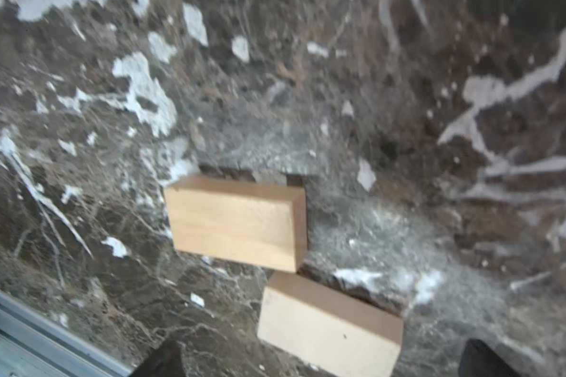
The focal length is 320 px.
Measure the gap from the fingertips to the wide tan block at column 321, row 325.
Distance from the claw tips to the wide tan block at column 321, row 325 is estimated at 3.7 centimetres.

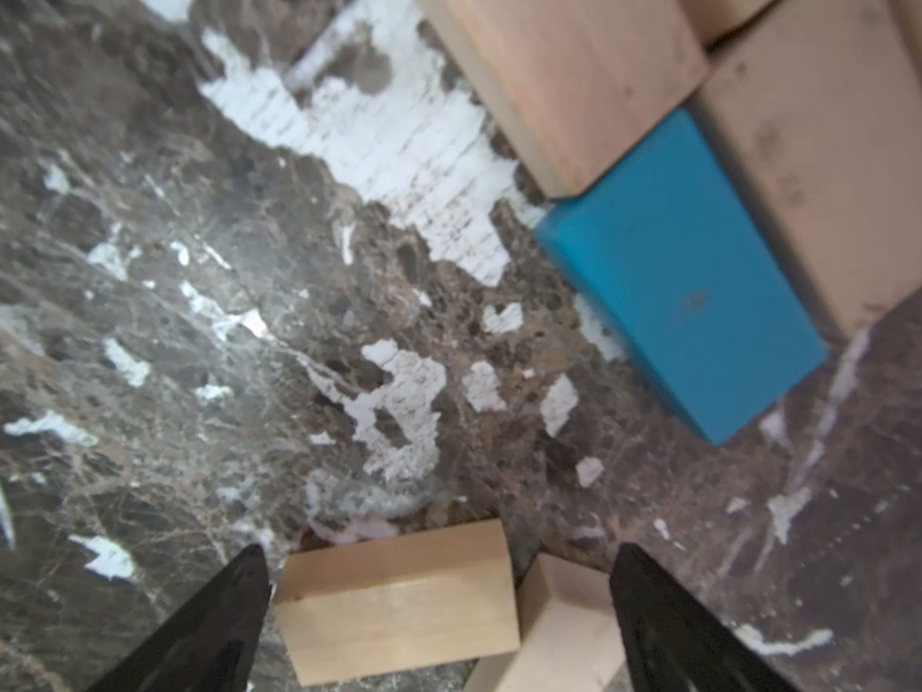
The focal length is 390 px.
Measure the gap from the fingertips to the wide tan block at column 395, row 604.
Distance from the claw tips to the wide tan block at column 395, row 604 is estimated at 1.5 centimetres.

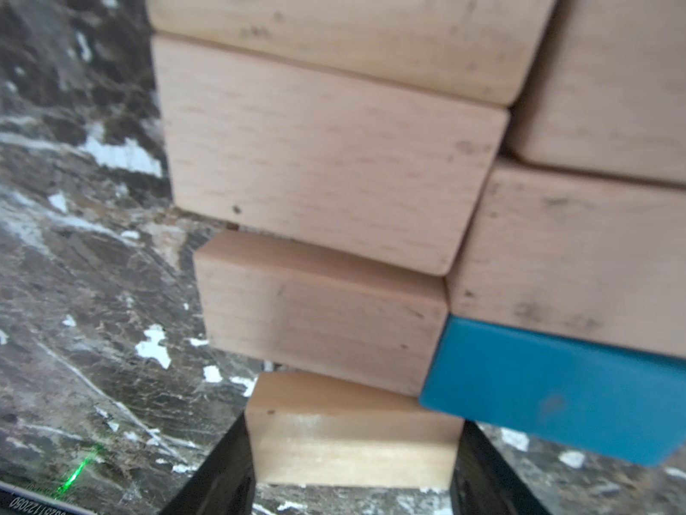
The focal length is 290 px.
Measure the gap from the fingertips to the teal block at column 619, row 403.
Distance from the claw tips to the teal block at column 619, row 403 is estimated at 7.0 centimetres.

